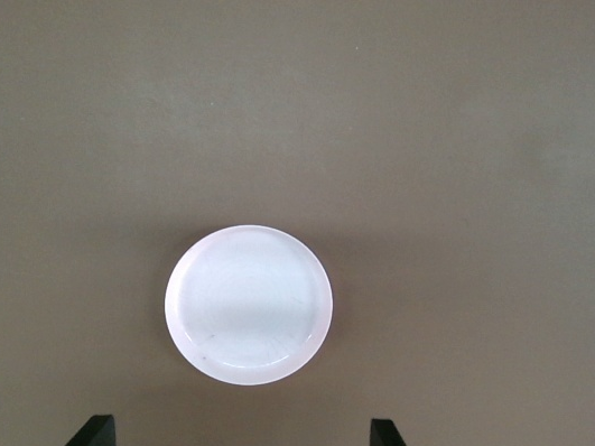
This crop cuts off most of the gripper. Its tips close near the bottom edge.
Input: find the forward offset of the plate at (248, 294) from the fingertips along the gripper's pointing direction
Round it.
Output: 0.33m in the pointing direction.
